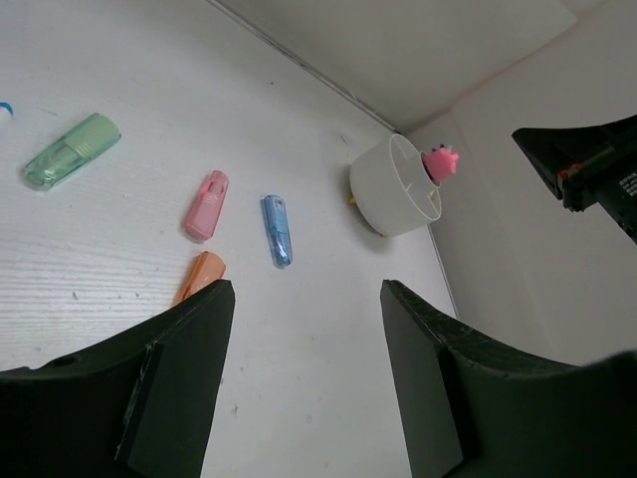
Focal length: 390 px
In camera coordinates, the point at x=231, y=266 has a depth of 37.6 centimetres.
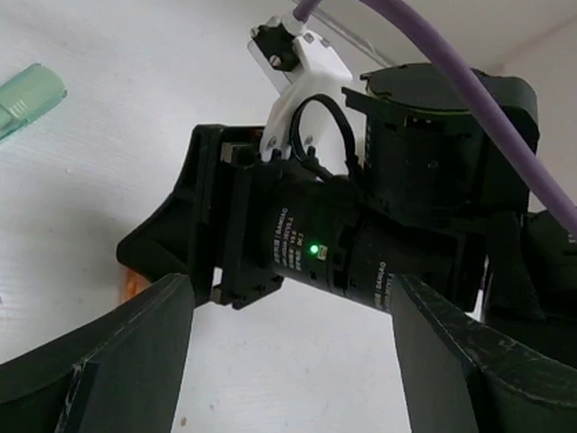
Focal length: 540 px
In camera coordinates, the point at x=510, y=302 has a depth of 18.7 centimetres.
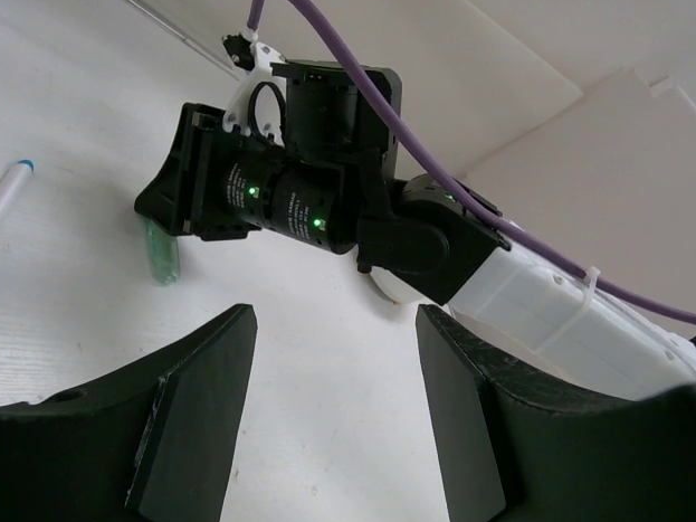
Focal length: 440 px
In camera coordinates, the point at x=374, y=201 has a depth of 26.2 centimetres.
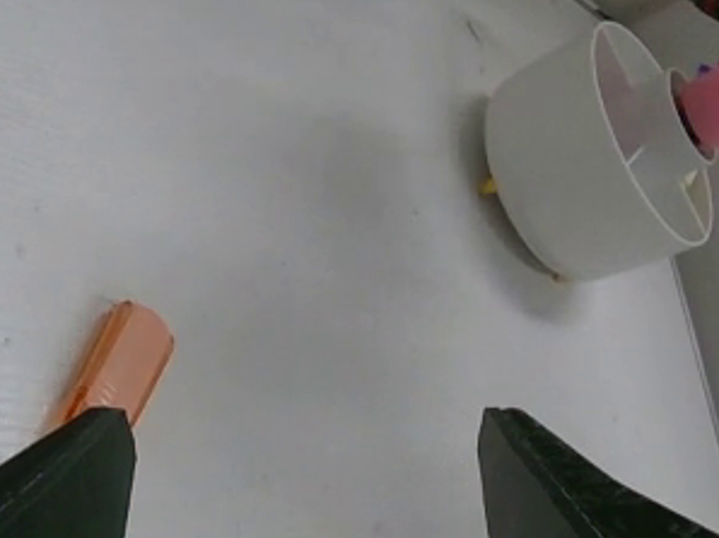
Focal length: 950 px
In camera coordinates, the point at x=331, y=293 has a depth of 44.4 centimetres.
